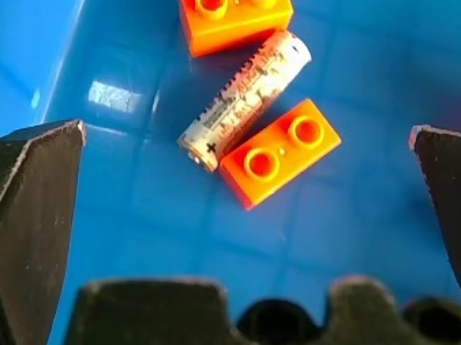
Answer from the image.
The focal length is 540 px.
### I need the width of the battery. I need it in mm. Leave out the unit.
12

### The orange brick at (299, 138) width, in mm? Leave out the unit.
15

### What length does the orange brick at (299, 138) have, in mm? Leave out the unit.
30

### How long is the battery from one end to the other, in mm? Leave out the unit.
45

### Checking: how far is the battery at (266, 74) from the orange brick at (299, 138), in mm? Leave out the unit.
20

